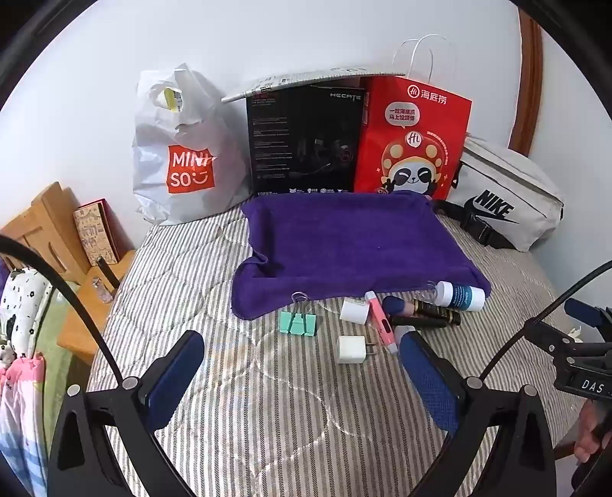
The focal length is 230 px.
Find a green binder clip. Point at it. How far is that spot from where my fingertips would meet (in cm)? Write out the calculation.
Where the fingertips would meet: at (301, 326), depth ≈ 13.1 cm
Green binder clip: at (294, 323), depth ≈ 26.9 cm
Forward = object depth − fingertip depth = 26.9 − 13.1 = 13.8 cm
Right of the fingertips ≈ -0.9 cm
Down from the fingertips ≈ 3.4 cm
Straight-line distance = √(forward² + right² + down²) = √(13.8² + (-0.9)² + 3.4²) = 14.2 cm
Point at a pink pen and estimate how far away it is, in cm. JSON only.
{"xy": [377, 313], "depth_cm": 27.2}
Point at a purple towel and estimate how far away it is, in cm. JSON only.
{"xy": [324, 246], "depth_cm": 37.0}
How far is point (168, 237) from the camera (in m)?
0.394
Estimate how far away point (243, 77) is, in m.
0.362
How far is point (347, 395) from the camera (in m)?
0.216
